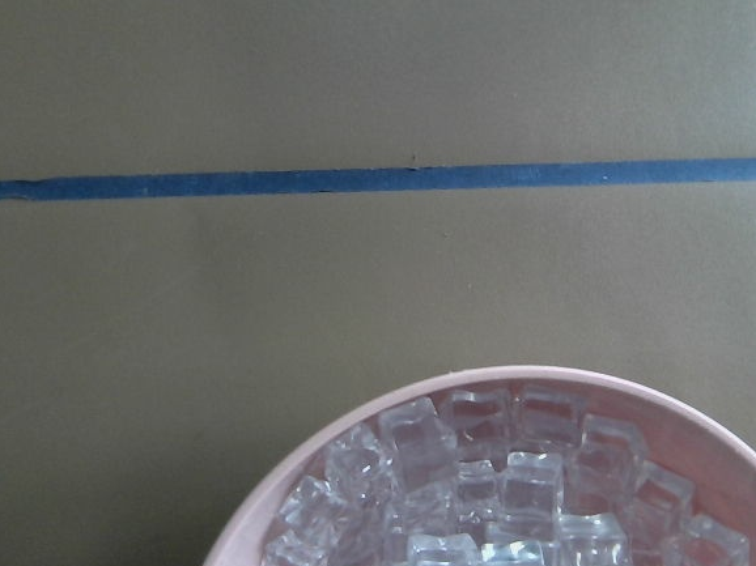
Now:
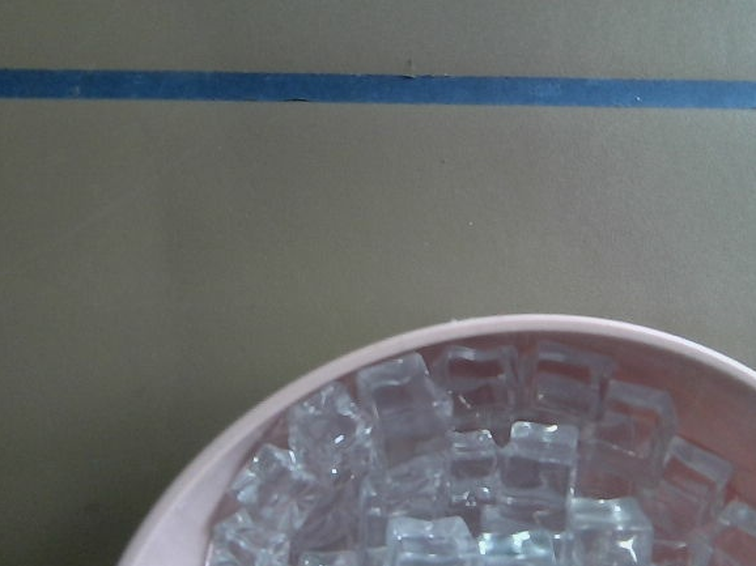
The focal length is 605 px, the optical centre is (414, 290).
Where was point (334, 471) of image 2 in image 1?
[363, 495]
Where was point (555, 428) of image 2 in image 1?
[544, 456]
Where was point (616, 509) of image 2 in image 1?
[597, 522]
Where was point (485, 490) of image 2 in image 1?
[489, 511]
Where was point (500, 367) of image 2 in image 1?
[496, 407]
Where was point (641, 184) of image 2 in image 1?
[612, 248]
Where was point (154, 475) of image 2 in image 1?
[209, 509]
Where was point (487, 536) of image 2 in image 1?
[489, 546]
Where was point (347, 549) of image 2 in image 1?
[375, 565]
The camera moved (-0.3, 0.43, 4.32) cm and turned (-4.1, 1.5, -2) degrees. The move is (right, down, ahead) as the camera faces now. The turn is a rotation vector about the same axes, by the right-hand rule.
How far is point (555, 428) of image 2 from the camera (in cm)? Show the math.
Match in image 1: (544, 456)
Lens distortion: small
Corrected for the turn = (544, 456) rotated by (4.1, -1.5, 2) degrees = (520, 414)
Disparity in x = 520 - 555 = -35 px
Pixels from centre = 520 - 414 = 106 px
Depth = (focal length * move right - pixels from centre * move ahead) / disparity = (605 * (-0.3) - 106 * 4.32) / (-35) = (-181.5 - 457.92) / (-35) = -639.42 / (-35) = 18.3 cm
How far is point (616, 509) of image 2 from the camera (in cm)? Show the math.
Match in image 1: (597, 522)
Lens distortion: small
Corrected for the turn = (597, 522) rotated by (4.1, -1.5, 2) degrees = (568, 478)
Disparity in x = 568 - 616 = -48 px
Pixels from centre = 568 - 414 = 154 px
Depth = (focal length * move right - pixels from centre * move ahead) / disparity = (605 * (-0.3) - 154 * 4.32) / (-48) = (-181.5 - 665.28) / (-48) = -846.78 / (-48) = 17.6 cm
